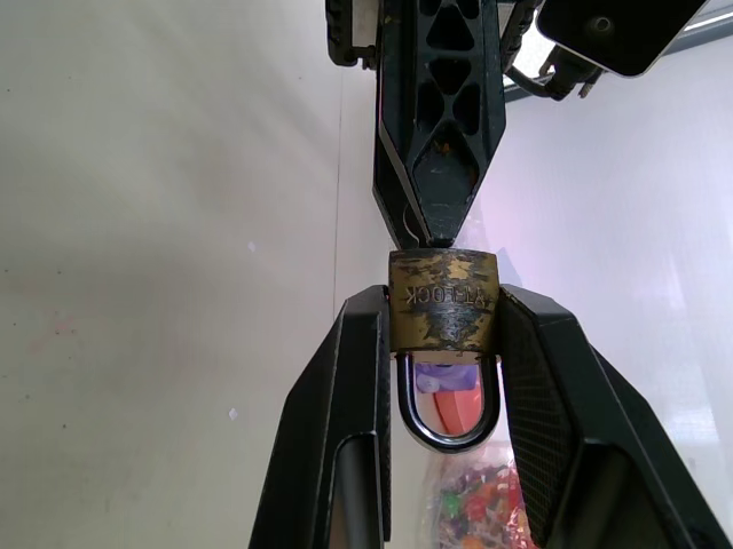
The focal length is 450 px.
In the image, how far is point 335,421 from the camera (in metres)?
0.062

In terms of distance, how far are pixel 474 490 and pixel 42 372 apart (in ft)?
1.193

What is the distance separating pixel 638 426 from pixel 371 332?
4.1 centimetres

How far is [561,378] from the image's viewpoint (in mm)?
64

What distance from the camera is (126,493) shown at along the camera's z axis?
16.6 centimetres

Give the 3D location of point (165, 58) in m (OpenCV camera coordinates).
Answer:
(-0.102, -0.112, 0.233)

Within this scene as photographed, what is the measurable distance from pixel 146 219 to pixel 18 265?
60mm

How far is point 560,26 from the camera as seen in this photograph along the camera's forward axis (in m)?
0.135

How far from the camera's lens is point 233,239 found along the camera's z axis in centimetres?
25.4

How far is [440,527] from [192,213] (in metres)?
0.348

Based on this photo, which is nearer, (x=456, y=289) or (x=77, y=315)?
(x=456, y=289)

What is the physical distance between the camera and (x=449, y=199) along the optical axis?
10.0 centimetres

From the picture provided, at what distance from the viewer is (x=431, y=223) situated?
10.1cm

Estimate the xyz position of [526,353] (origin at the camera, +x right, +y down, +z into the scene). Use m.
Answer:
(0.028, 0.014, 0.076)

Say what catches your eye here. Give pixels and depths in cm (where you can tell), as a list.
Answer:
- brass padlock [443,300]: 9.2 cm
- silvery shackle [448,416]

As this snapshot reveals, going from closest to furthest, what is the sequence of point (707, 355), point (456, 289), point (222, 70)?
point (456, 289) < point (222, 70) < point (707, 355)

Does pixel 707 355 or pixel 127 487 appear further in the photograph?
pixel 707 355

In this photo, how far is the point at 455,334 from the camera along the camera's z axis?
9.0 cm
